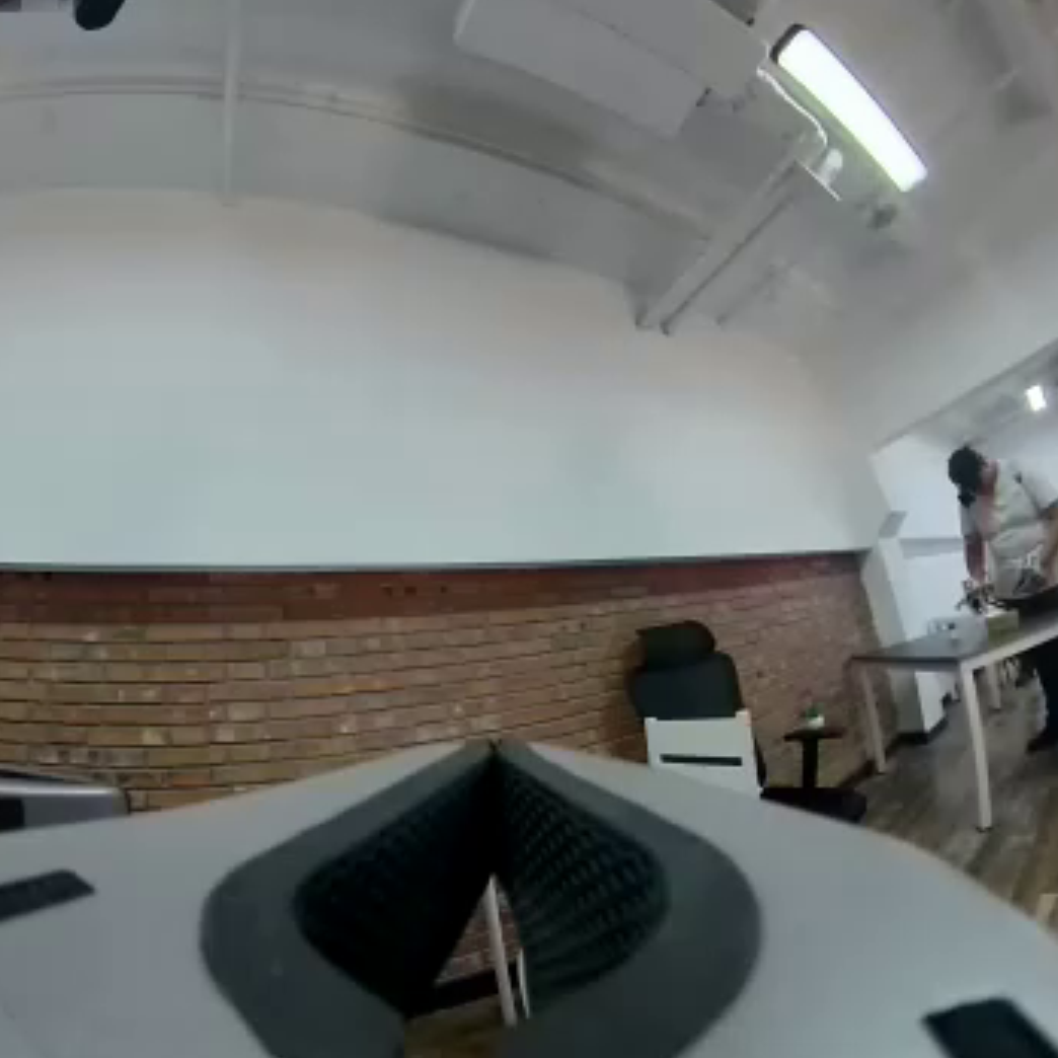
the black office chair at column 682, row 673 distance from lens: 163.2 centimeters
